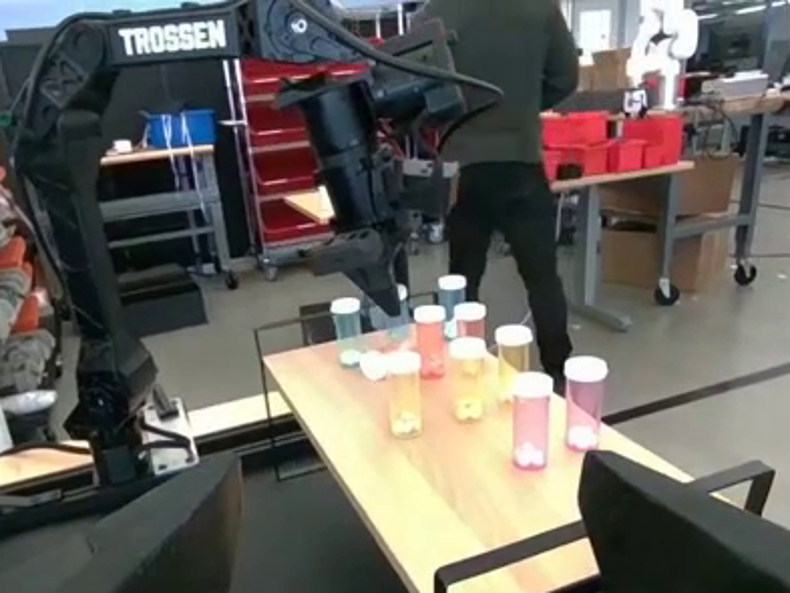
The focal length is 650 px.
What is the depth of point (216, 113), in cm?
415.2
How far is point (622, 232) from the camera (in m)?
3.478
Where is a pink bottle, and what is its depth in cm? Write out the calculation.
Location: (533, 384)
Edges: (532, 372), (532, 469)
Apparent size = 469 - 372 = 97 px
Physical size: about 6.4 cm
Depth = focal length * physical size / apparent size = 650 * 6.4 / 97 = 42.9 cm
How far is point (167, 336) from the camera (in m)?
3.699
